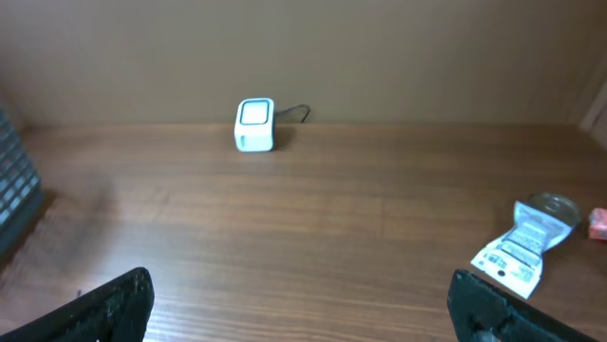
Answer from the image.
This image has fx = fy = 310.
1. Which is the closer of the two, the spot at pixel [489, 126] or the spot at pixel [90, 224]?
the spot at pixel [90, 224]
2. Roughly how far is the spot at pixel [489, 126] from the spot at pixel [231, 323] in the actual scene?
approximately 29.2 inches
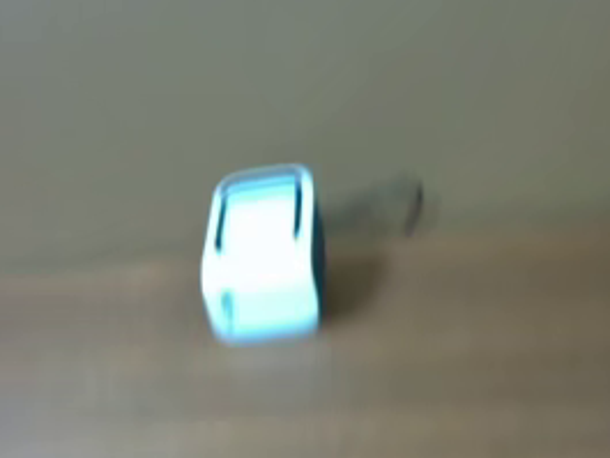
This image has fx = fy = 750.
3. Which is the closer of the two, the spot at pixel [397, 332] or the spot at pixel [293, 452]?
the spot at pixel [293, 452]
4. Roughly how far is the spot at pixel [341, 417] from the spot at pixel [109, 136] in the actual scene?
approximately 15.0 inches
